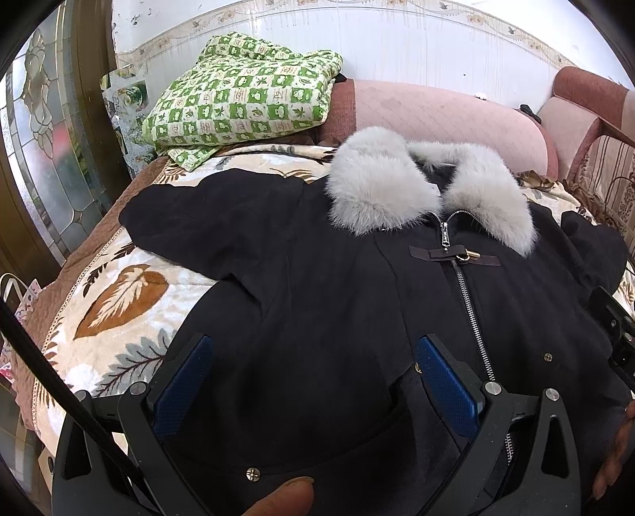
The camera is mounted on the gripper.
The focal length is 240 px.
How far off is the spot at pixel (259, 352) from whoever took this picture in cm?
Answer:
16.9 centimetres
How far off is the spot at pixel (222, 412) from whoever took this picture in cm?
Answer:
13.3 centimetres
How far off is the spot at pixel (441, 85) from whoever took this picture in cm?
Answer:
60.2 centimetres
